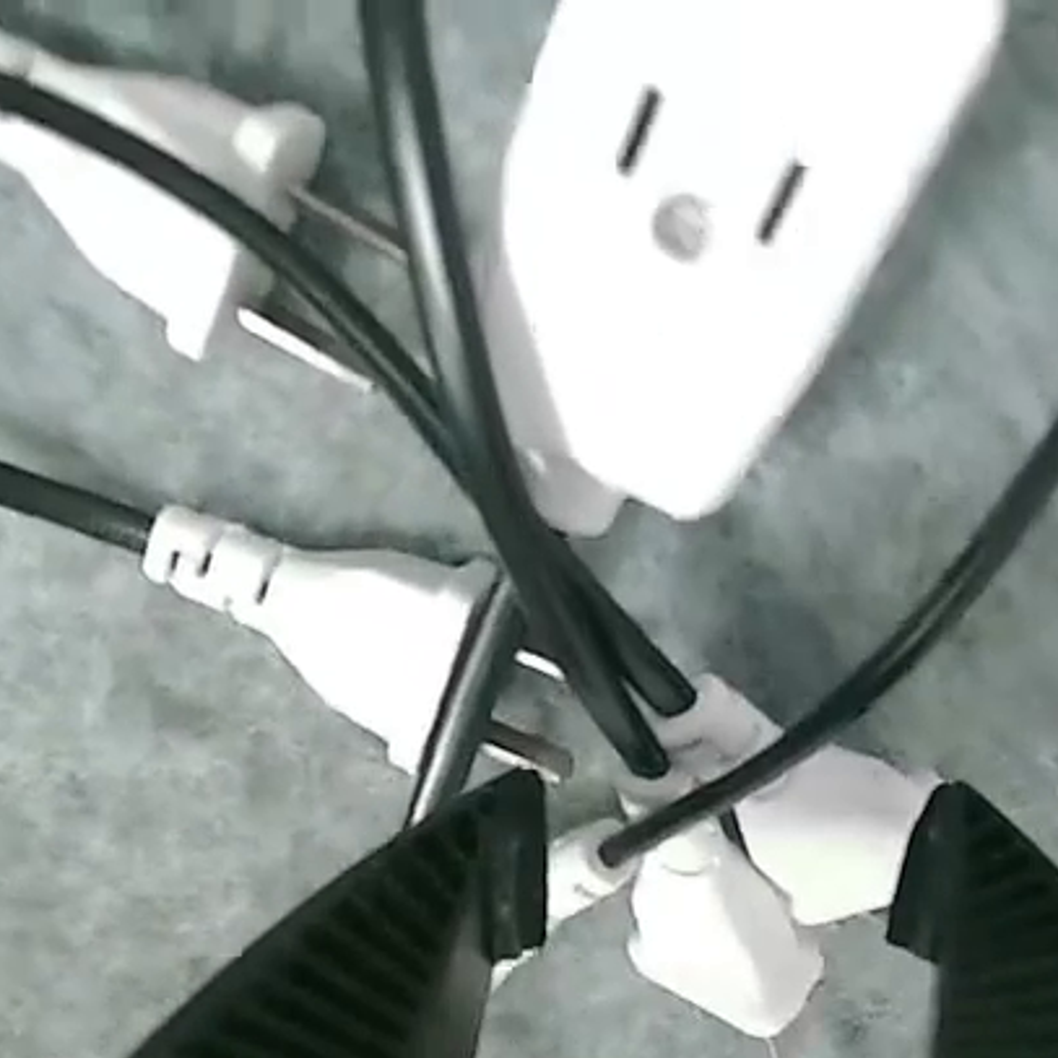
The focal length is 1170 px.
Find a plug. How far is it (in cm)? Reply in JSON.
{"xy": [365, 622], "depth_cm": 13.1}
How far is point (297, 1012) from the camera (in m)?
0.093
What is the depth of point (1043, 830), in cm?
14.7
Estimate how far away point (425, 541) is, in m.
0.135
